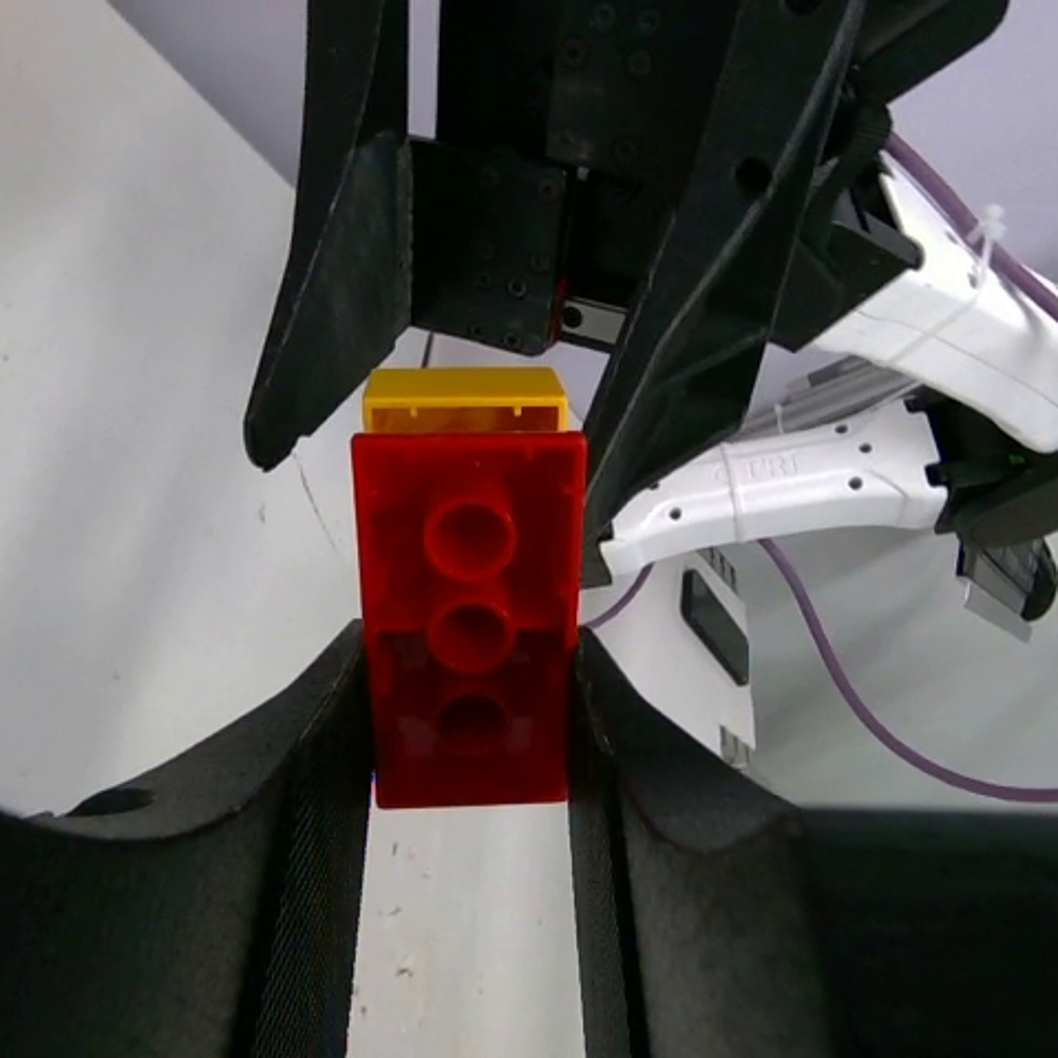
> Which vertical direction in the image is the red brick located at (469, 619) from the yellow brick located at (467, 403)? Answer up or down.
Down
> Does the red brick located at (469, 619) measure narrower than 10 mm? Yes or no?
No
